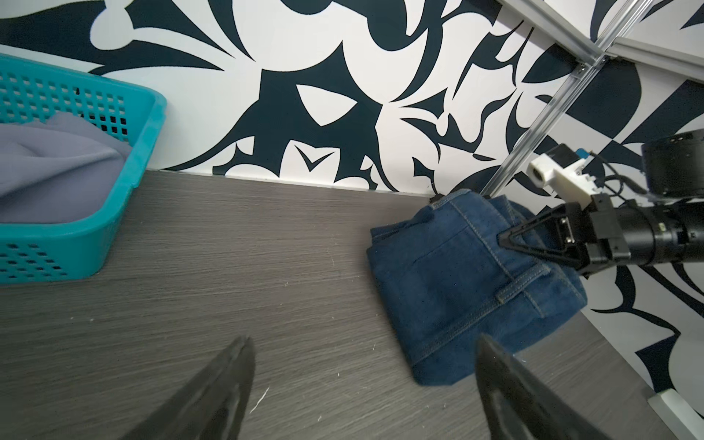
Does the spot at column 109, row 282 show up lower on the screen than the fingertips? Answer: no
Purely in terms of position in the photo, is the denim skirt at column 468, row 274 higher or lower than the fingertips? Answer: higher
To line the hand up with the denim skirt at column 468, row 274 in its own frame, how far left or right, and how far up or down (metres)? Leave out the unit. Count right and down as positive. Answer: +0.139, +0.118
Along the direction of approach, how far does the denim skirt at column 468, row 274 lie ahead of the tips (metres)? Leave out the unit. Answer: 0.180
